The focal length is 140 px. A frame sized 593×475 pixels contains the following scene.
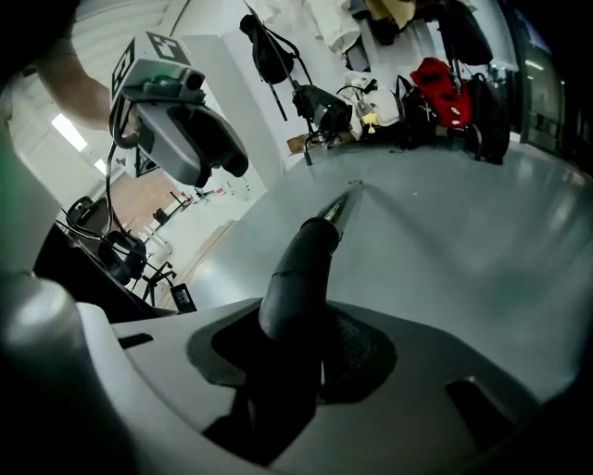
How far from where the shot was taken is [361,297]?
0.860 feet

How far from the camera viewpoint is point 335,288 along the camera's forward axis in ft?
0.988

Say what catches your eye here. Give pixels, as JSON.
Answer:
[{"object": "black grip", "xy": [301, 270]}]

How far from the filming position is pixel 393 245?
0.311 meters

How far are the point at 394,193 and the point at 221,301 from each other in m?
0.687

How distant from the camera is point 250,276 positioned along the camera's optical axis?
0.419m

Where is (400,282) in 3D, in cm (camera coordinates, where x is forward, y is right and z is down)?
(24.6, 22.8, 10.7)

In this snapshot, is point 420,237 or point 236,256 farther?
point 236,256

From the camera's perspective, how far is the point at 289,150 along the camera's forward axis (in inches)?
55.44

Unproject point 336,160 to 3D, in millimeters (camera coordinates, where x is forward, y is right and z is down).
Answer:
(832, 285, -465)

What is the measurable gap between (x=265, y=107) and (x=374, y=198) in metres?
1.374

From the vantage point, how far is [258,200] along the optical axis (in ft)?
2.732

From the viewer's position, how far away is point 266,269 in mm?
417

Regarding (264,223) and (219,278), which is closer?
(219,278)

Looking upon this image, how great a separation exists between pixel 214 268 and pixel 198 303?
151 mm

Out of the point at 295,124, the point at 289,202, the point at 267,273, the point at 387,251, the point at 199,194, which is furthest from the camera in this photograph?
the point at 199,194

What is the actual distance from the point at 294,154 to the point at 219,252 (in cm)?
126.3

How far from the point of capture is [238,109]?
956mm
